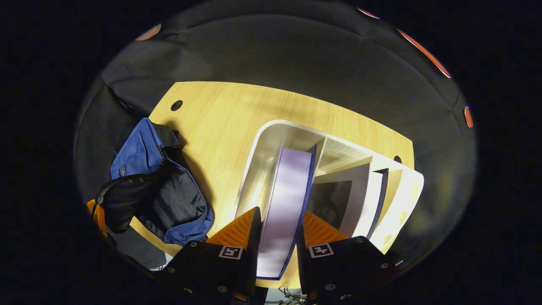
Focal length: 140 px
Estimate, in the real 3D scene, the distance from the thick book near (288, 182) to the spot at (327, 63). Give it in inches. I get 12.0 inches.
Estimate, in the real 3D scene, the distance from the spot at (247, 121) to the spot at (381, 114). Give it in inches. I get 17.8 inches.
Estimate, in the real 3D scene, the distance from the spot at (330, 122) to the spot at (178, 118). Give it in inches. I get 21.1 inches.
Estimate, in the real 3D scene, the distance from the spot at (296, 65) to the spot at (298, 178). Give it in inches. I get 12.5 inches.
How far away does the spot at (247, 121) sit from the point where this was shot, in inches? Close to 15.4 inches.
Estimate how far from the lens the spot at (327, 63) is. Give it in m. Maybe 0.217 meters.
